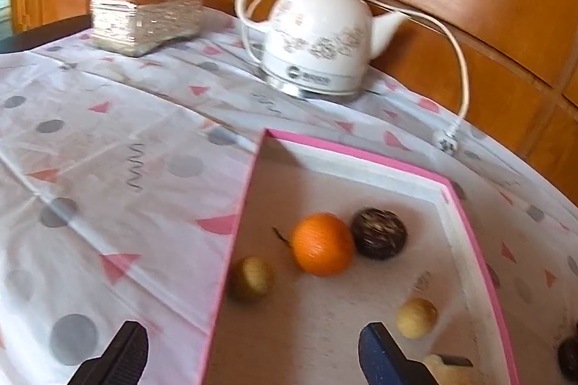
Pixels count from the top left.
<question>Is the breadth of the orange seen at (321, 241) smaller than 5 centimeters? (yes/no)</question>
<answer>Yes.</answer>
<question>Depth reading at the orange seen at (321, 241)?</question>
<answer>19.7 centimeters.</answer>
